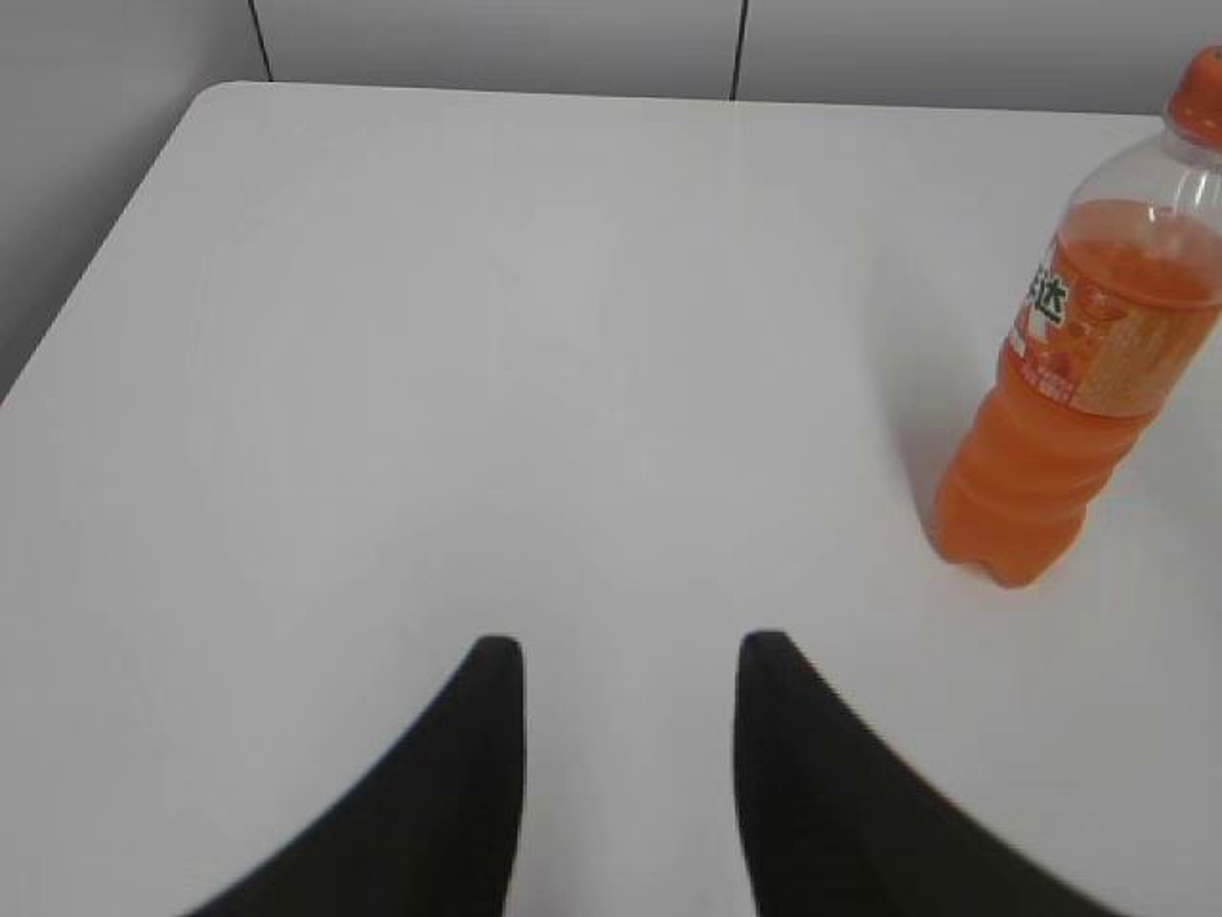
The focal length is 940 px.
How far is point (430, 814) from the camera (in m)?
0.079
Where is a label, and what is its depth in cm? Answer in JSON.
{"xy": [1096, 352], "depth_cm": 32.9}
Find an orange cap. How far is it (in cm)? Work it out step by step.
Position in the image: (1194, 109)
Edge pixels: (1194, 58), (1194, 138)
Size in pixels = 138 - 58 = 80 px
Real size ≈ 2.4 cm
Distance = focal length · real size / size in pixels = 940 · 2.4 / 80 = 28.2 cm
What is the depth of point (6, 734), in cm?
36.2
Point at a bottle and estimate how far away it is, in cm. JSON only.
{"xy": [1121, 304], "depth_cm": 31.4}
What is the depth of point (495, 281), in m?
0.557
